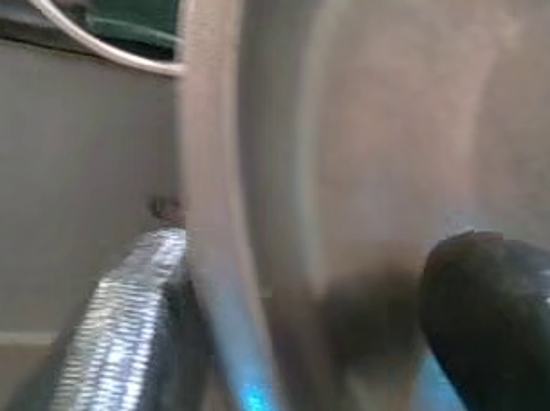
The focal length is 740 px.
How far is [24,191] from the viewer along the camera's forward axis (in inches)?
18.67

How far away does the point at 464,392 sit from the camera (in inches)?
3.28

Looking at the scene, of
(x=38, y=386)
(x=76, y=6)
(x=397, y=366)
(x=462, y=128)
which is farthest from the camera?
(x=76, y=6)

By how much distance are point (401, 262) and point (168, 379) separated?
0.05 m

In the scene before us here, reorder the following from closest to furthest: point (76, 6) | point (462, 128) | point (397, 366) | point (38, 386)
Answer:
1. point (38, 386)
2. point (397, 366)
3. point (462, 128)
4. point (76, 6)

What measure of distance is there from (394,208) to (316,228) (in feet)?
0.05

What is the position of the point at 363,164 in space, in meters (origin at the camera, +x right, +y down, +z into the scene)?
(0.013, -0.006, 0.108)

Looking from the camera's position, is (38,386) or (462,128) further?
(462,128)

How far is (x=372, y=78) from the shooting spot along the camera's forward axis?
0.367 feet

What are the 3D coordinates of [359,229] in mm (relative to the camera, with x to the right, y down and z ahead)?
(12, 4, 104)

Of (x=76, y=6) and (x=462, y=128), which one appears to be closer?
(x=462, y=128)

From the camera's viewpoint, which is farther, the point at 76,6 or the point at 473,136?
the point at 76,6

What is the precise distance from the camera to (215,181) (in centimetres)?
7.2

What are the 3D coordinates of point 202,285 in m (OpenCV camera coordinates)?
(-0.007, 0.008, 0.072)

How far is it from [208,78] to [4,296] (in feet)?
1.56

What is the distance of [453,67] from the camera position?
0.400 feet

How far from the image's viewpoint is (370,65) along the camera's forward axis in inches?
4.41

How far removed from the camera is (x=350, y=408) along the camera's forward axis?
93mm

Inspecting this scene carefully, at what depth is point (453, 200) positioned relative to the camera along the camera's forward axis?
0.384 ft

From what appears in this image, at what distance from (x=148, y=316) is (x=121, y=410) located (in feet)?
0.04

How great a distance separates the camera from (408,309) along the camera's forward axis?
0.337 ft

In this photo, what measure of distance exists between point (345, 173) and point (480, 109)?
3.4 cm

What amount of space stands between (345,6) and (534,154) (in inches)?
1.77
